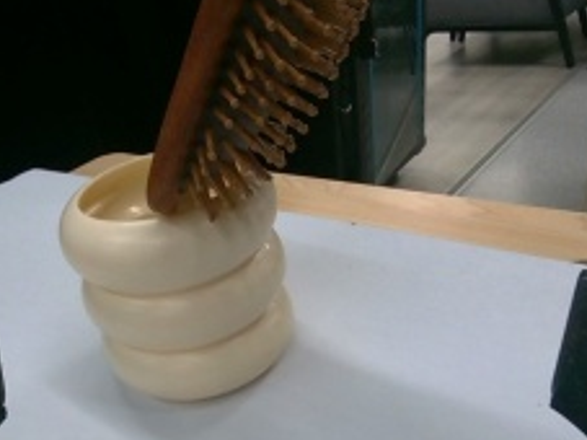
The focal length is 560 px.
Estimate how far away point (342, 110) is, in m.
1.577
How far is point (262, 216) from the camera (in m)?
0.246
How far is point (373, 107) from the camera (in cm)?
164.0
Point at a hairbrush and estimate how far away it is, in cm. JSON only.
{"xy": [270, 37], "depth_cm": 18.1}
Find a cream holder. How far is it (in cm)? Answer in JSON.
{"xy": [187, 301], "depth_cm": 24.5}
